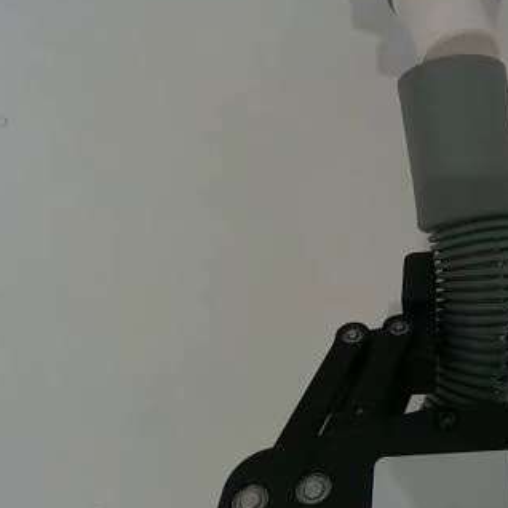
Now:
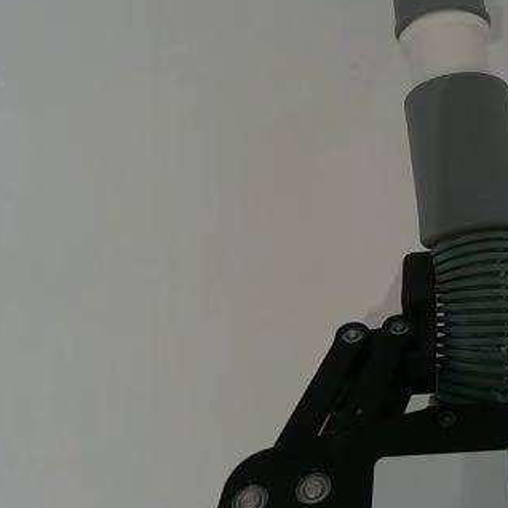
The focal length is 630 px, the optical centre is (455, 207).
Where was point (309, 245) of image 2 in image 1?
[298, 258]
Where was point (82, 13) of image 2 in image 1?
[88, 65]
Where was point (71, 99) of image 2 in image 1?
[78, 136]
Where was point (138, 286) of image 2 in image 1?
[140, 297]
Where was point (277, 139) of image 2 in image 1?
[266, 168]
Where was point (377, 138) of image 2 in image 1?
[356, 166]
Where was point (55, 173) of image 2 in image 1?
[62, 199]
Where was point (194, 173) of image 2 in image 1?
[191, 197]
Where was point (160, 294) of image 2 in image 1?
[161, 303]
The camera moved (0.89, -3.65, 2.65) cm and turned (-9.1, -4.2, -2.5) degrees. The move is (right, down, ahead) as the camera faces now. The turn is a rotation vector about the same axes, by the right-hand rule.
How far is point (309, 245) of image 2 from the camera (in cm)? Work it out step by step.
Match in image 1: (298, 258)
Lens distortion: small
Corrected for the turn = (298, 258) rotated by (9.1, 4.2, 2.5) degrees = (346, 152)
Parallax in y = 152 − 245 = -93 px
Pixels from centre = 152 − 207 = -55 px
Depth = (focal length × move down − pixels from centre × move ahead) / parallax = (630 × (-3.65) − (-55) × 2.65) / (-93) = (-2299.5 − (-145.75)) / (-93) = -2153.75 / (-93) = 23.2 cm
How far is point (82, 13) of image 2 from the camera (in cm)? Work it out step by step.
Match in image 1: (88, 65)
Lens distortion: small
Corrected for the turn = (88, 65) rotated by (9.1, 4.2, 2.5) degrees = (139, -52)
Parallax in y = -52 − 13 = -65 px
Pixels from centre = -52 − 207 = -259 px
Depth = (focal length × move down − pixels from centre × move ahead) / parallax = (630 × (-3.65) − (-259) × 2.65) / (-65) = (-2299.5 − (-686.35)) / (-65) = -1613.15 / (-65) = 24.8 cm
